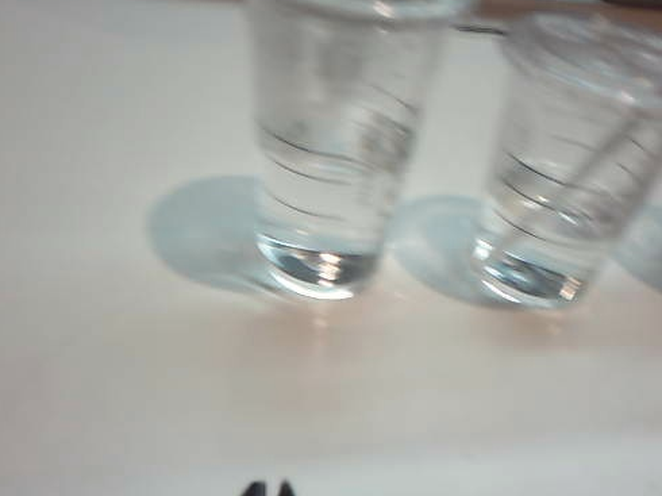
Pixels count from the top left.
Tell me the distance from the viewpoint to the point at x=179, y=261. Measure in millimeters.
314 mm
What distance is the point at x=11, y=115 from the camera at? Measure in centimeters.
40.0 cm
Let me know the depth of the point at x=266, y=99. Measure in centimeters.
25.0 cm
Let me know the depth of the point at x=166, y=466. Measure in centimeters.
22.6 cm
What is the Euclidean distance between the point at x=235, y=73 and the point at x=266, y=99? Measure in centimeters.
26.3 cm
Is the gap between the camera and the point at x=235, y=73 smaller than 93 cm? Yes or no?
yes
